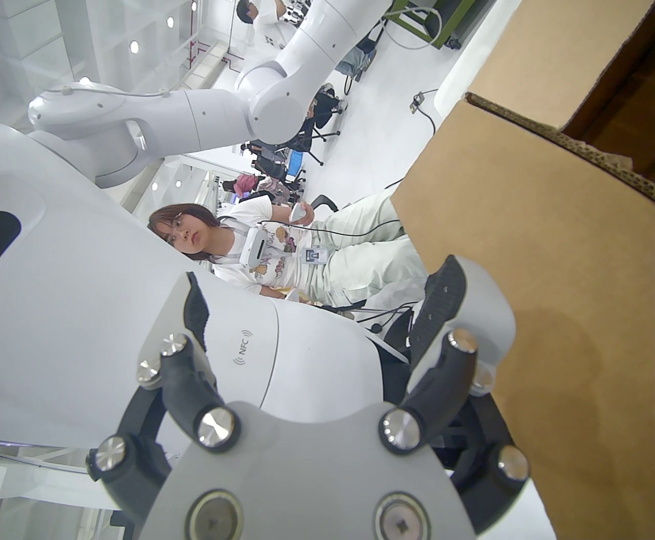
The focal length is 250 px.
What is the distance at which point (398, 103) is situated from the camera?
189.7cm

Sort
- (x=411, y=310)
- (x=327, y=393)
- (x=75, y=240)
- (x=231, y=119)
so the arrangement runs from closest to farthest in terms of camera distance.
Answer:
(x=75, y=240), (x=327, y=393), (x=231, y=119), (x=411, y=310)

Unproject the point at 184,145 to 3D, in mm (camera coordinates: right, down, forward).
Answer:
(-207, -180, 377)

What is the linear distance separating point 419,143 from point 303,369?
66.72 inches

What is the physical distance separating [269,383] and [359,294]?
63.2cm

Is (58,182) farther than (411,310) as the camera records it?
No

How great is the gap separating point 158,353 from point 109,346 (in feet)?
0.590

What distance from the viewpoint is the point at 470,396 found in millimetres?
73

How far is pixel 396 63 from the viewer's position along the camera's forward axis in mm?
2096

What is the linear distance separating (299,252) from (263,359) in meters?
0.780

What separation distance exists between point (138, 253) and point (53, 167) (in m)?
0.109

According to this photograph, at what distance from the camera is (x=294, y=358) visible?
0.974ft

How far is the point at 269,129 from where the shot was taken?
41.4 centimetres

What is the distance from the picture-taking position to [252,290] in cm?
102.6

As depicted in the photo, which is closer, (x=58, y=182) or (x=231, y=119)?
(x=58, y=182)

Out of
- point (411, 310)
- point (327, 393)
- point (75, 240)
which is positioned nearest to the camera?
point (75, 240)

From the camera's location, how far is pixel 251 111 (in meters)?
0.383

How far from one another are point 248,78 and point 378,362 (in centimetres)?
50.6

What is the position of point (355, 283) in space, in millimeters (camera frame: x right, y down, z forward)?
(133, 80, 852)

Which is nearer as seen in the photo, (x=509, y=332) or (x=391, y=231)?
(x=509, y=332)

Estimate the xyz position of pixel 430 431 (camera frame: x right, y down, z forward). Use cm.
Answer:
(2.8, 4.2, 5.6)

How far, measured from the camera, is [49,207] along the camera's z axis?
0.195 meters

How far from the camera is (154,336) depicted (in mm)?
86
